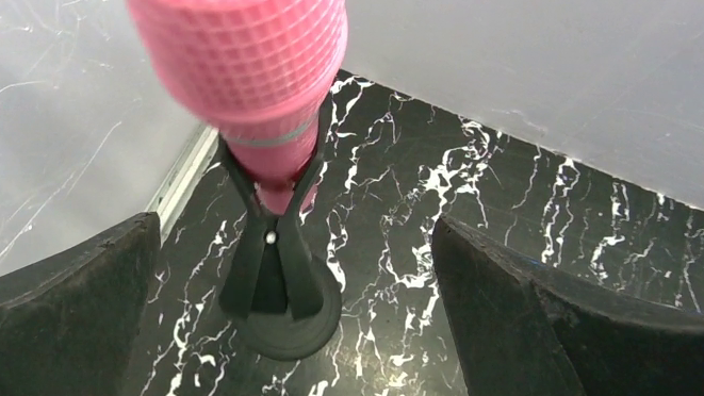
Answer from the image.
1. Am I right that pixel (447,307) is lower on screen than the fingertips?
yes
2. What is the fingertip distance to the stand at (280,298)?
0.037 metres
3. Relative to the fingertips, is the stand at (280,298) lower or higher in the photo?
lower
